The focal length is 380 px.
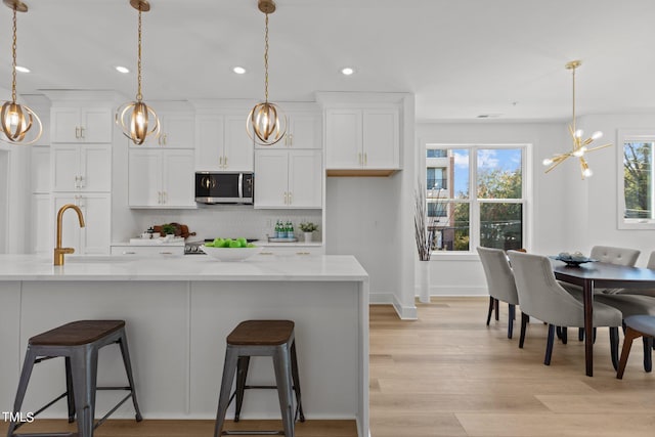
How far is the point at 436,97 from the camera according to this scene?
14.9 ft

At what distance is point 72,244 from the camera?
4.30 meters

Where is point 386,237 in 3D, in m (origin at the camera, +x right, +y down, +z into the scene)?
(0.80, 0.27, 5.12)

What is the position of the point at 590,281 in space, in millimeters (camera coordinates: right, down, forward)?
(1988, 480, 2840)

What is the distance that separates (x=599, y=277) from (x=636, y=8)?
193cm

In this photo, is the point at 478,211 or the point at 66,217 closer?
the point at 66,217

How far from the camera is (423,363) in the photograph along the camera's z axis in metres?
3.08

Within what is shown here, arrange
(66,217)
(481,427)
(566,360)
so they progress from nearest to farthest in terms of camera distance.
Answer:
1. (481,427)
2. (566,360)
3. (66,217)

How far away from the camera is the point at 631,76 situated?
3.85 meters

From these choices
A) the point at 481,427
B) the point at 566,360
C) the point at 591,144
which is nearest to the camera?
the point at 481,427

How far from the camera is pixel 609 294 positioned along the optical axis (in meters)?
3.52

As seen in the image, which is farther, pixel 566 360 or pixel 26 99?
pixel 26 99

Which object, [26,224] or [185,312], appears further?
[26,224]

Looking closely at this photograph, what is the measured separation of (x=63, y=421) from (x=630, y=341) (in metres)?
3.80

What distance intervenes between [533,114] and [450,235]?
6.66 ft

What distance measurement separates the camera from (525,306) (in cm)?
331

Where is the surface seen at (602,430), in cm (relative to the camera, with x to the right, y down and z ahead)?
(156, 120, 212)

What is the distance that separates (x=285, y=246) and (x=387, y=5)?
2.79 m

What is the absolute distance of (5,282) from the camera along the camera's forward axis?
2.14 meters

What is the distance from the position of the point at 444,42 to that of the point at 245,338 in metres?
2.81

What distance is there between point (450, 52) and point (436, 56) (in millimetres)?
132

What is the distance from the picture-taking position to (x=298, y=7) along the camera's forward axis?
2.62 meters

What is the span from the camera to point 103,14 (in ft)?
8.90
